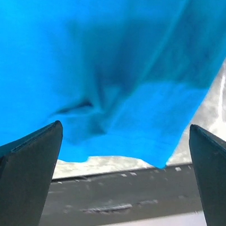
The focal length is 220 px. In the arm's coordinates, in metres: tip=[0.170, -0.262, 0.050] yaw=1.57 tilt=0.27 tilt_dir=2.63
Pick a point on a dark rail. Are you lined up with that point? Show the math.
Dark rail: at (124, 196)
Spot straight below the gripper: (120, 95)
Offset right in the image ≈ -0.001 m
Offset up in the image ≈ -0.161 m
Image right, in the arm's axes = (cos(yaw), sin(yaw)) = (cos(1.57), sin(1.57)) = (0.001, 1.000)
Image up, in the arm's axes = (-sin(yaw), cos(yaw)) = (-1.000, 0.001)
Move = offset right × image right + offset up × image up = -0.001 × (0.001, 1.000) + (-0.161) × (-1.000, 0.001) = (0.161, -0.001) m
Target = tip + move = (0.170, -0.262) + (0.161, -0.001) = (0.331, -0.263) m
Length of the move = √(0.161² + (-0.001)²) = 0.161 m
Lined up (within 0.02 m)? 0.161 ≥ 0.02, so no
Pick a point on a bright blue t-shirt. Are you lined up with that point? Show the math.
Bright blue t-shirt: at (95, 49)
Spot straight below the gripper: (120, 95)
Offset right in the image ≈ -0.017 m
Offset up in the image ≈ 0.040 m
Image right, in the arm's axes = (cos(yaw), sin(yaw)) = (cos(1.57), sin(1.57)) = (0.001, 1.000)
Image up, in the arm's axes = (-sin(yaw), cos(yaw)) = (-1.000, 0.001)
Move = offset right × image right + offset up × image up = -0.017 × (0.001, 1.000) + 0.040 × (-1.000, 0.001) = (-0.040, -0.017) m
Target = tip + move = (0.170, -0.262) + (-0.040, -0.017) = (0.130, -0.279) m
Length of the move = √((-0.040)² + (-0.017)²) = 0.043 m
Lined up (within 0.02 m)? 0.043 ≥ 0.02, so no
